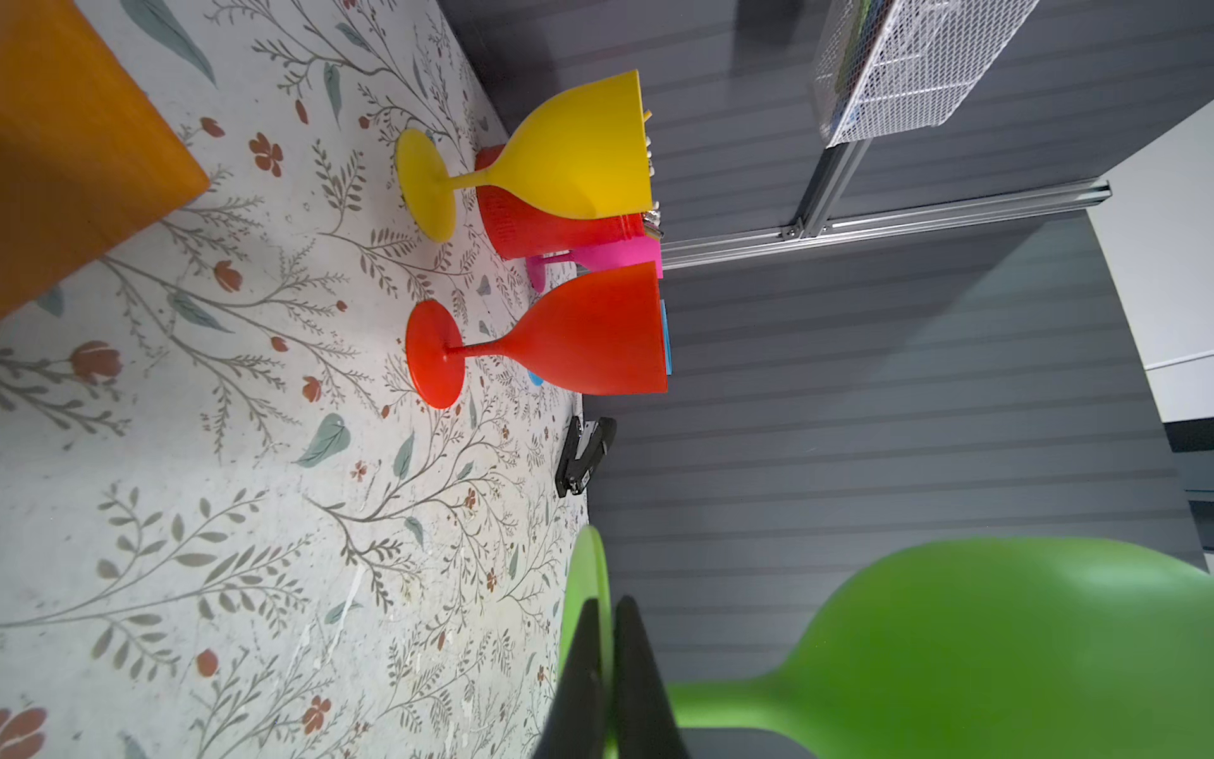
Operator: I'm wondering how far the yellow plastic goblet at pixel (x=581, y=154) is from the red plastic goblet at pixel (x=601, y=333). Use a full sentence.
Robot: The Euclidean distance from the red plastic goblet at pixel (x=601, y=333) to the yellow plastic goblet at pixel (x=581, y=154) measures 0.11 m.
